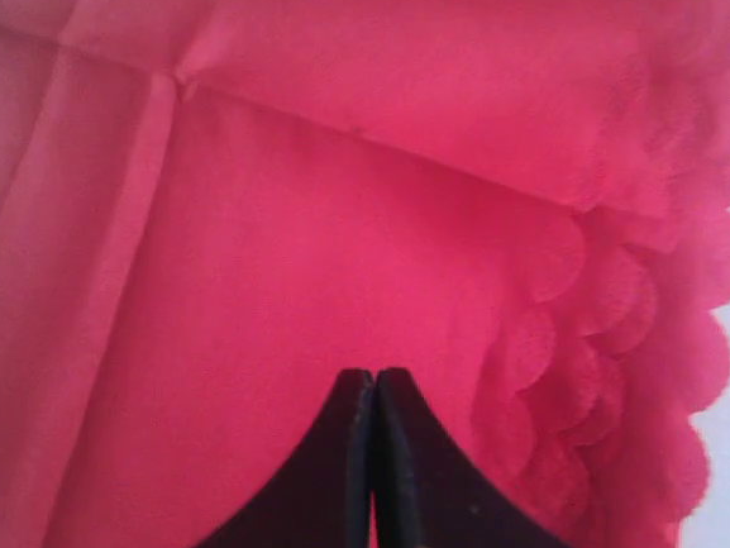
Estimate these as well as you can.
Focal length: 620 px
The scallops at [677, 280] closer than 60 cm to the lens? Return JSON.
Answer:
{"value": true}
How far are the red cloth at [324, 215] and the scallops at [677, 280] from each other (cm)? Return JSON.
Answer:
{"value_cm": 13.6}
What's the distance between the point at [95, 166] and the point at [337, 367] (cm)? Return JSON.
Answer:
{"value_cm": 13.1}
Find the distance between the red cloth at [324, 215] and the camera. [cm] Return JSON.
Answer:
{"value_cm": 25.1}
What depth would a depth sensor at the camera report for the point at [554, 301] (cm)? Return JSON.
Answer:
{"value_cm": 23.9}
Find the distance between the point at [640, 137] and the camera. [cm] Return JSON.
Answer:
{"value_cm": 23.6}
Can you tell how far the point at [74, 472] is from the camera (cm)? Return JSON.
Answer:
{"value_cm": 26.6}
